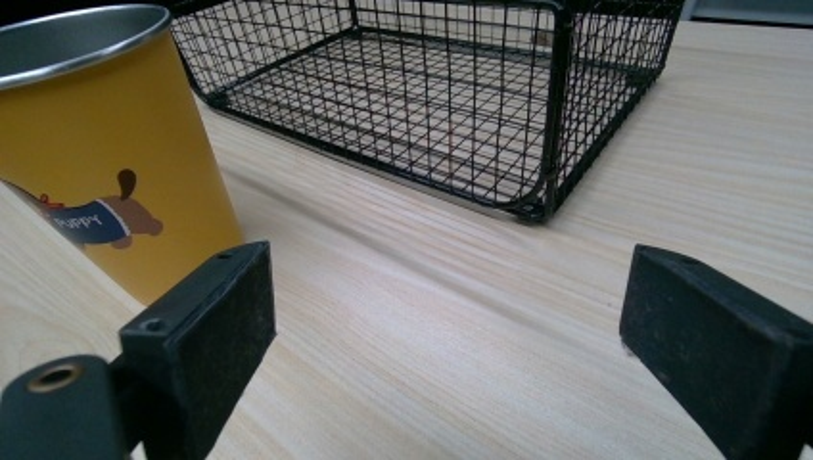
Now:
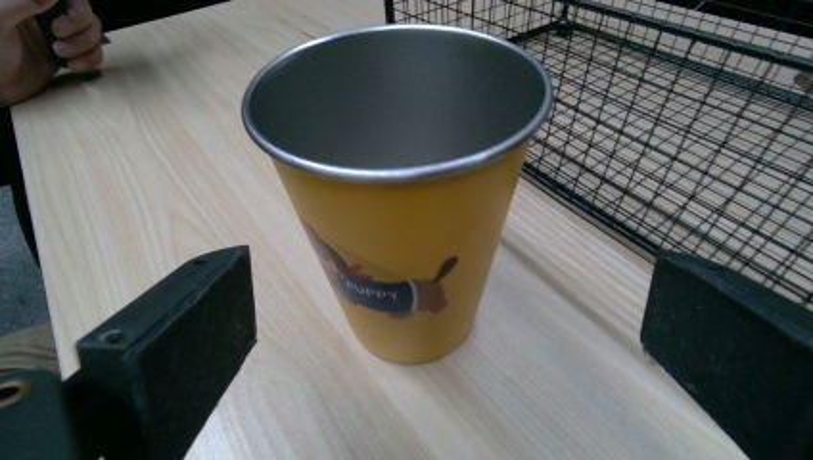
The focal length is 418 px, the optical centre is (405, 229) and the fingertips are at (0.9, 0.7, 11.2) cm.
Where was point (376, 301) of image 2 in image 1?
[90, 232]
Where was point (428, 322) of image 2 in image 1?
[156, 248]
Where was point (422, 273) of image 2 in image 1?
[106, 190]
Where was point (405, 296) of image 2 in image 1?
[108, 218]
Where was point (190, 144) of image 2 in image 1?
out of view
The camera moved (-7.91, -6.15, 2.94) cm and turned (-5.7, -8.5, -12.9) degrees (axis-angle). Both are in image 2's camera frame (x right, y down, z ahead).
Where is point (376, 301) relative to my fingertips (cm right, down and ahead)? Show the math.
Same point in image 1: (90, 232)
Lens distortion: small
Corrected for the turn = (90, 232) rotated by (5.7, 8.5, 12.9) degrees = (186, 134)
Shift in x = 186 − 376 = -190 px
Pixels from centre = 186 − 405 = -219 px
Depth = (focal length × move right − pixels from centre × move ahead) / shift = (418 × (-7.91) − (-219) × 2.94) / (-190) = (-3306.38 − (-643.86)) / (-190) = -2662.52 / (-190) = 14.0 cm
Right of the camera = (x − centre x) × depth / focal length = (376 − 405) × 14.0 / 418 = -1.0 cm
Down from the camera = (y − centre y) × depth / focal length = (301 − 229) × 14.0 / 418 = 2.4 cm
Offset = (right, down, depth) − fingertips = (-1.0, 2.4, 14.0) − (0.9, 0.7, 11.2) = (-1.9, 1.7, 2.8) cm
Between the fingers? no
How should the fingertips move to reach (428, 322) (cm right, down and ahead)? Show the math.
Same point in image 1: (156, 248)
Lens distortion: small
Corrected for the turn = (156, 248) rotated by (5.7, 8.5, 12.9) degrees = (238, 161)
Shift in x = 238 − 428 = -190 px
Pixels from centre = 238 − 405 = -167 px
Depth = (focal length × move right − pixels from centre × move ahead) / shift = (418 × (-7.91) − (-167) × 2.94) / (-190) = (-3306.38 − (-490.98)) / (-190) = -2815.4 / (-190) = 14.8 cm
Right of the camera = (x − centre x) × depth / focal length = (428 − 405) × 14.8 / 418 = 0.8 cm
Down from the camera = (y − centre y) × depth / focal length = (322 − 229) × 14.8 / 418 = 3.3 cm
Offset = (right, down, depth) − fingertips = (0.8, 3.3, 14.8) − (0.9, 0.7, 11.2) = (-0.1, 2.6, 3.6) cm
Between the fingers? no
